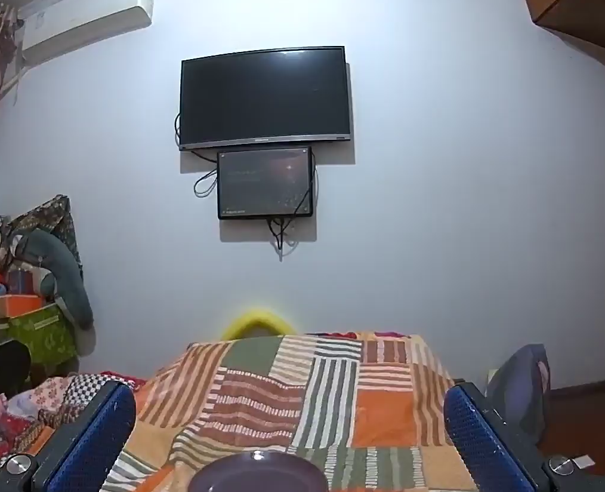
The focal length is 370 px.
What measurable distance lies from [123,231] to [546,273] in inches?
79.84

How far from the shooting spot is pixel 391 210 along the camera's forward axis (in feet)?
5.015

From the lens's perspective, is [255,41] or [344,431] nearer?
[344,431]

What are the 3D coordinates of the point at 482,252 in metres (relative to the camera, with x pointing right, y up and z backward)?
(0.805, -0.015, -1.516)

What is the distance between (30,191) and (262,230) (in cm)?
133.5

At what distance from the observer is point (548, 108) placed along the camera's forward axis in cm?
145.0

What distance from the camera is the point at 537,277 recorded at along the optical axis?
1.507 metres

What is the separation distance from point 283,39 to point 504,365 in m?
1.779

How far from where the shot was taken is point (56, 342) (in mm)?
1428

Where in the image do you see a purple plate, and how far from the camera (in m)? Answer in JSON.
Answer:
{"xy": [258, 489], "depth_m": 0.430}

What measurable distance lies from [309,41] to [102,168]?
113.8cm

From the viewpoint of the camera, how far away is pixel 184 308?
1.599m

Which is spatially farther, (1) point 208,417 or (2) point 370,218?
(2) point 370,218

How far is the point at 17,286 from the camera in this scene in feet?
4.271

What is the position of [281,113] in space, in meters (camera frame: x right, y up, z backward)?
(-0.081, 0.551, -1.459)

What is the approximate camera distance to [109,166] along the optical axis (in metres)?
1.577

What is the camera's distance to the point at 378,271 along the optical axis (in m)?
1.547

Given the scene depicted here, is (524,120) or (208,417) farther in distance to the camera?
(524,120)
